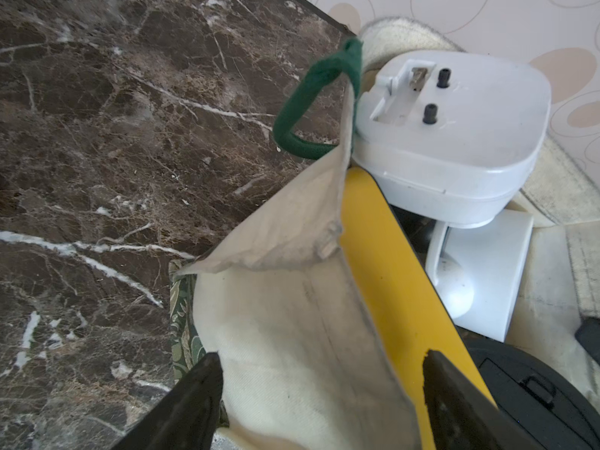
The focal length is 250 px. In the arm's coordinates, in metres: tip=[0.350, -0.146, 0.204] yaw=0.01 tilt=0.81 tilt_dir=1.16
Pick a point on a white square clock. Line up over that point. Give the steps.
White square clock: at (452, 126)
Spot straight below the gripper: (249, 318)
Offset right in the image ~ 0.059 m
Offset up in the image ~ 0.097 m
Image right, in the arm's axes = (cos(yaw), sin(yaw)) = (cos(0.01), sin(0.01)) = (1.000, 0.010)
Image up, in the arm's axes = (-sin(yaw), cos(yaw)) = (-0.010, 1.000)
Move = offset right * image right + offset up * image up = 0.059 * (1.000, 0.010) + 0.097 * (-0.010, 1.000) = (0.058, 0.098) m
Goal = tip + move = (0.350, -0.146) + (0.058, 0.098) = (0.408, -0.048) m
Length of the move = sqrt(0.058**2 + 0.098**2) = 0.114 m
Lined up already (within 0.02 m)? 0.114 >= 0.02, so no
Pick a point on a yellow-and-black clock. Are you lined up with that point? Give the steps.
Yellow-and-black clock: at (385, 271)
Spot straight below the gripper: (249, 318)
Offset right in the image ~ 0.028 m
Offset up in the image ~ 0.034 m
Image right, in the arm's axes = (cos(yaw), sin(yaw)) = (cos(0.01), sin(0.01)) = (1.000, 0.010)
Image up, in the arm's axes = (-sin(yaw), cos(yaw)) = (-0.010, 1.000)
Move = offset right * image right + offset up * image up = 0.028 * (1.000, 0.010) + 0.034 * (-0.010, 1.000) = (0.028, 0.034) m
Goal = tip + move = (0.350, -0.146) + (0.028, 0.034) = (0.378, -0.112) m
Length of the move = sqrt(0.028**2 + 0.034**2) = 0.044 m
Lined up (within 0.02 m)? 0.044 >= 0.02, so no
